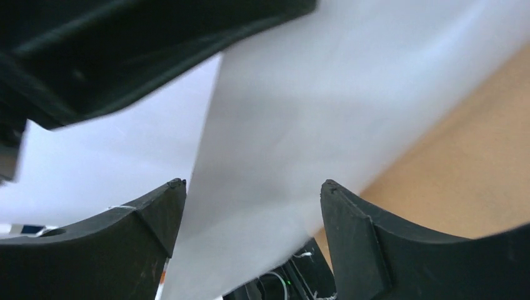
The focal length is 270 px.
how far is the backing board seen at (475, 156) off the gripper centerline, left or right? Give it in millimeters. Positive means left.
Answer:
-252
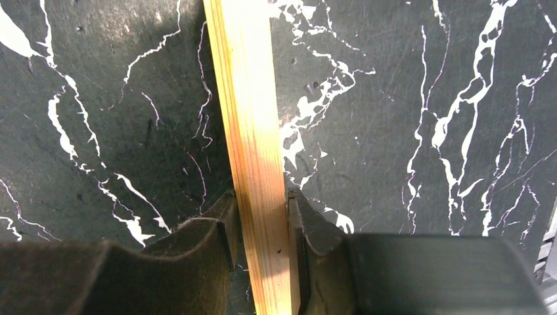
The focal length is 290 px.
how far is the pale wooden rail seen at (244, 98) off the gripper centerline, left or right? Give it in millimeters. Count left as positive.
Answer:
+6
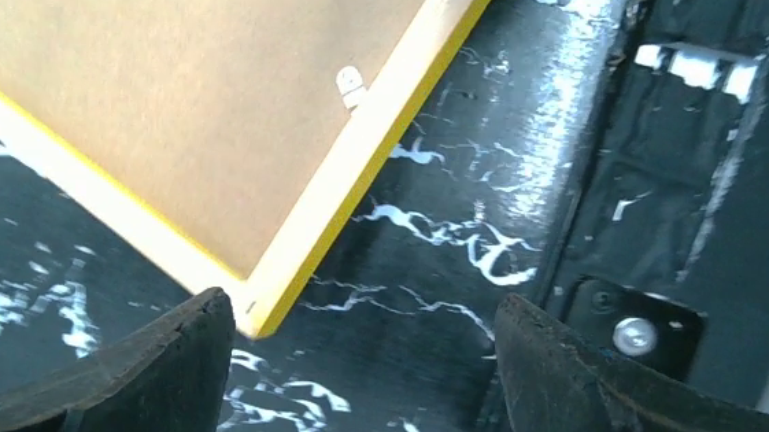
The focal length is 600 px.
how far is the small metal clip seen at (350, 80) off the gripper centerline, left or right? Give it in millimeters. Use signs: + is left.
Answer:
+6
